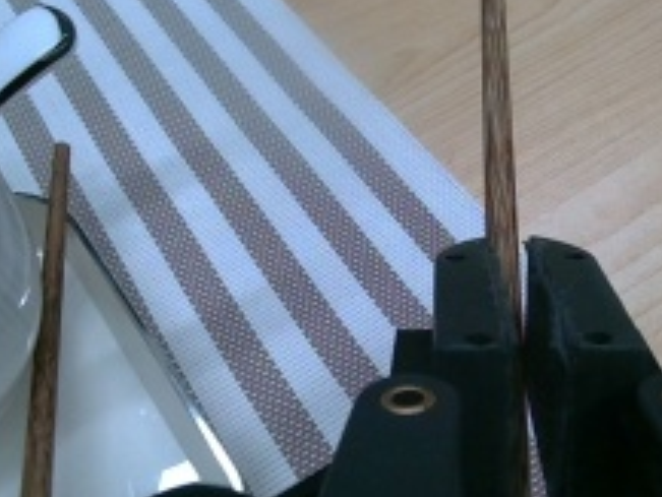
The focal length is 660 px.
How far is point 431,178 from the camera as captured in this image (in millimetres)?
225

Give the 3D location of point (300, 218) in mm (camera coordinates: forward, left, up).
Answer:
(222, 9, 10)

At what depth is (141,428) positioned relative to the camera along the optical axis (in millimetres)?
185

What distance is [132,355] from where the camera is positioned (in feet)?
0.644

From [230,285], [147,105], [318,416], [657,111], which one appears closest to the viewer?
[318,416]

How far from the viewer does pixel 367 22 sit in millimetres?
276

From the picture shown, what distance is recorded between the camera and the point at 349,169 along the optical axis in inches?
9.13

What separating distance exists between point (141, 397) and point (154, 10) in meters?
0.175

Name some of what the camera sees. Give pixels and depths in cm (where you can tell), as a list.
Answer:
- single wooden chopstick (495,89)
- white plate (123,489): 17.6 cm

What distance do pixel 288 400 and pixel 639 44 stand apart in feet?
0.643

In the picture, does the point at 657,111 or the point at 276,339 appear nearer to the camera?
the point at 276,339

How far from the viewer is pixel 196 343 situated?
7.90 inches

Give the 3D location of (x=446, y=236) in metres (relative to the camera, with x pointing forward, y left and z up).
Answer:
(0.211, -0.038, 0.004)

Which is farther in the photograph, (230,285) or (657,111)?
(657,111)

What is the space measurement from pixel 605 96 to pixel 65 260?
0.636 ft

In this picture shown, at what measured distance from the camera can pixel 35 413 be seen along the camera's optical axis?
0.550ft

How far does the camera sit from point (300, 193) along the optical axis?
0.747ft
